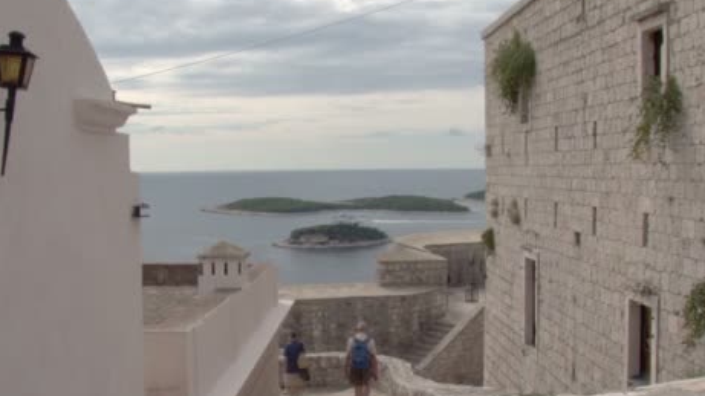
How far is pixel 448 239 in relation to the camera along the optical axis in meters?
33.6

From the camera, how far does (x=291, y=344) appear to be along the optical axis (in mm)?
13508

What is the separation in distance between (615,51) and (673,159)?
1803 millimetres

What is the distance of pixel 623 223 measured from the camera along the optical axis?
9.28 meters

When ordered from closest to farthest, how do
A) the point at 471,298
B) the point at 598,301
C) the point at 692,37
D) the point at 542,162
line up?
the point at 692,37
the point at 598,301
the point at 542,162
the point at 471,298

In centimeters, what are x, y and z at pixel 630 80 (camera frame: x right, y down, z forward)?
(299, -126, 897)

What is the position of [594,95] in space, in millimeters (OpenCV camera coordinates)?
(2884, -1223, 9958)

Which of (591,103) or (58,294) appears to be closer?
(58,294)

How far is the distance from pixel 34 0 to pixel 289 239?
69.9 m

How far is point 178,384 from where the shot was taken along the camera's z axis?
8235 millimetres

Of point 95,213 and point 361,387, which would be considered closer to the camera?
point 95,213

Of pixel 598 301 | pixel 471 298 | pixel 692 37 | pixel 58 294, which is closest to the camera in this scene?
pixel 58 294

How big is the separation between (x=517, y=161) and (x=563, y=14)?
3.06 metres

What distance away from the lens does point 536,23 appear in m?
12.0

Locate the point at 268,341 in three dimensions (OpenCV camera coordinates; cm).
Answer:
(-134, 229, 1296)

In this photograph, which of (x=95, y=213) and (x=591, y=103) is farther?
(x=591, y=103)

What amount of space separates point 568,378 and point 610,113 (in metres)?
3.67

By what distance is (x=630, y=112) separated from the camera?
29.6 ft

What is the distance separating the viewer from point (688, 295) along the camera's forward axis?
7844mm

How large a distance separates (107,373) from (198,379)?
251 centimetres

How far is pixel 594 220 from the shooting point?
1016 centimetres

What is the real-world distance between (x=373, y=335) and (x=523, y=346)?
1208 centimetres

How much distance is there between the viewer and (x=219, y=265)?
42.7 feet
